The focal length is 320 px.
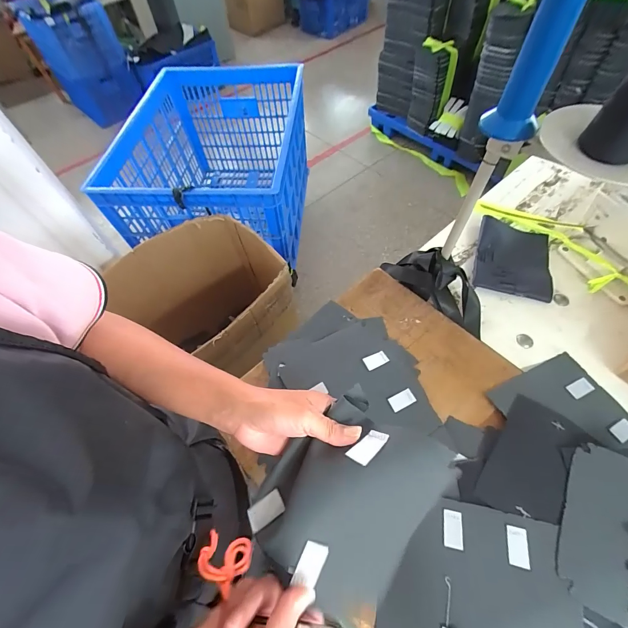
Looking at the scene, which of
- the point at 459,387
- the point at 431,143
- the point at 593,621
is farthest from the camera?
the point at 431,143

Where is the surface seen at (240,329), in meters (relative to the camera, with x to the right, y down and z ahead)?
(-0.188, 0.040, 0.827)

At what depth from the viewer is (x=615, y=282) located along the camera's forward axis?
1.824ft

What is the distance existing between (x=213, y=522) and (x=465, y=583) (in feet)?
0.902

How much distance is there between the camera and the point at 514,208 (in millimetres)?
682

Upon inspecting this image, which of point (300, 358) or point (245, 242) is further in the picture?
point (245, 242)

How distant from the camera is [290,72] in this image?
1.702 metres

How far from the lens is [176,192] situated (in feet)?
3.642

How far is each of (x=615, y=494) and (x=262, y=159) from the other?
2378 mm

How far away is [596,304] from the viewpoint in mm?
550

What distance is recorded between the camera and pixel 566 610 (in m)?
0.325

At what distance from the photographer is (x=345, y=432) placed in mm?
285

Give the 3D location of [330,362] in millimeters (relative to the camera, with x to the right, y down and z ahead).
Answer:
(26, 76, 504)

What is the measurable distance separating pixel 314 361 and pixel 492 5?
1.688 m

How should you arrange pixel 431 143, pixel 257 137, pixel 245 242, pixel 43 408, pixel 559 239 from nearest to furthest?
pixel 43 408 → pixel 559 239 → pixel 245 242 → pixel 431 143 → pixel 257 137

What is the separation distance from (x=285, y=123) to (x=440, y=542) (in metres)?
2.226

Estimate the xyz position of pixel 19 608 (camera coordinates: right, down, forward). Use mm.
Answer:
(-120, 120, 132)

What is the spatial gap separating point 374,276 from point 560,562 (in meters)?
0.454

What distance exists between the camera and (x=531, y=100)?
12.52 inches

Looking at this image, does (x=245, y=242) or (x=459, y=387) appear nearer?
(x=459, y=387)

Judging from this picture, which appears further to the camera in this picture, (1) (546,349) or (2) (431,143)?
(2) (431,143)

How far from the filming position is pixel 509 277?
579mm

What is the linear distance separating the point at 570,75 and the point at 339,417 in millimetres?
1575
